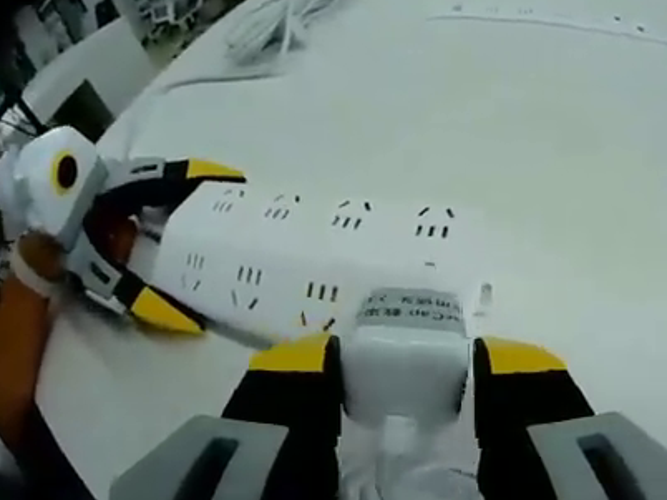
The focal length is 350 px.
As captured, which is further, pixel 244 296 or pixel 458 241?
pixel 244 296

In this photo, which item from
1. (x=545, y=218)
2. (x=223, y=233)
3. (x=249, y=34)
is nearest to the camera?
(x=545, y=218)

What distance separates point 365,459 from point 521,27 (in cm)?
42.3

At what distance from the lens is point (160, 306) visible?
0.217 m

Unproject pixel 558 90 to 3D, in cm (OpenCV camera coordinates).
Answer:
(18.6, -13.1, 22.7)

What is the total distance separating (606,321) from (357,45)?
364 millimetres

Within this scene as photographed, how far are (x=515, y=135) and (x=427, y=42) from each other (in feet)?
0.563

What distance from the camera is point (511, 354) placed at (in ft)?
0.298

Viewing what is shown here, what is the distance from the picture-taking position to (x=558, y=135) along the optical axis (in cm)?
20.7

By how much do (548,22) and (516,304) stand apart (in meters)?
0.342

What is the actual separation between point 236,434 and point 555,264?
7.01 inches

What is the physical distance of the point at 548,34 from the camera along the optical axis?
0.271 metres

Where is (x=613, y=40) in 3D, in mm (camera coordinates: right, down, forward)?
(297, -222, 239)

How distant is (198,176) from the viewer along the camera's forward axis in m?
0.260

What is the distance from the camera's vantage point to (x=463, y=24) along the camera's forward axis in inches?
12.53

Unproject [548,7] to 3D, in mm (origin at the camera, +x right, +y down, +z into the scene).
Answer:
(258, -300, 298)

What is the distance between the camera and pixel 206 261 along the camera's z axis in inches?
8.44

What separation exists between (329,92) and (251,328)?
0.230m

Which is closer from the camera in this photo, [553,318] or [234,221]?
[553,318]

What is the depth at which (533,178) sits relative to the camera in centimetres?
19.9

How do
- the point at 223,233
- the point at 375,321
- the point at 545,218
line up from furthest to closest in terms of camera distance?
the point at 223,233, the point at 545,218, the point at 375,321

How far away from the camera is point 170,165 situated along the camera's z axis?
0.873 ft

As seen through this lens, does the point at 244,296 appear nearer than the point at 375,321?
No
